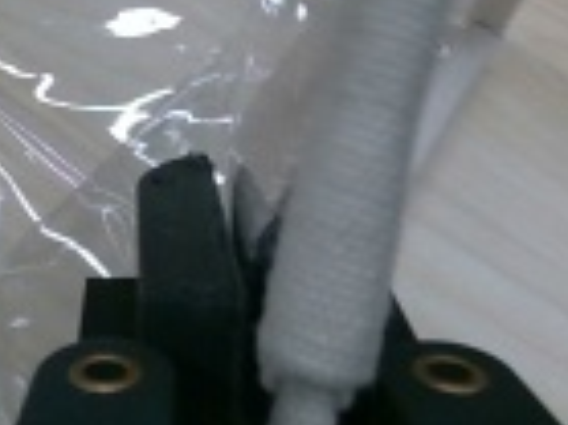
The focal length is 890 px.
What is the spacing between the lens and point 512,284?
0.789 feet

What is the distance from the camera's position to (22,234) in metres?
0.222

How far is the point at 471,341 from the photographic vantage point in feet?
0.769

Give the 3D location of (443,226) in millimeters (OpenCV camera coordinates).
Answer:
(41, 3, 242)

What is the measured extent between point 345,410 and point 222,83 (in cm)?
17.5

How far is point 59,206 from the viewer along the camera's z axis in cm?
22.6

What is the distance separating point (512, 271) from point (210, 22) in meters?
0.105

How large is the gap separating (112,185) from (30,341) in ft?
0.149

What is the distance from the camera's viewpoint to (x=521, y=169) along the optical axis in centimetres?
25.1

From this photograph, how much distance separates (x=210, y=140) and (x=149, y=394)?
17.2cm

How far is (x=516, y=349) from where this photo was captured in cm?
23.5

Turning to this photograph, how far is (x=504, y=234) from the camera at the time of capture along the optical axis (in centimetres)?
24.4

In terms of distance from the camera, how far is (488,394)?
75mm

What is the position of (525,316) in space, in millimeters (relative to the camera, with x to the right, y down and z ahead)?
(60, 26, 238)

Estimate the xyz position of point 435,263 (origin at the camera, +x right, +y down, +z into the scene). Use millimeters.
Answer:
(38, 13, 239)

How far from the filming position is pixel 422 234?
9.48 inches

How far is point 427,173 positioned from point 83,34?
0.333 feet
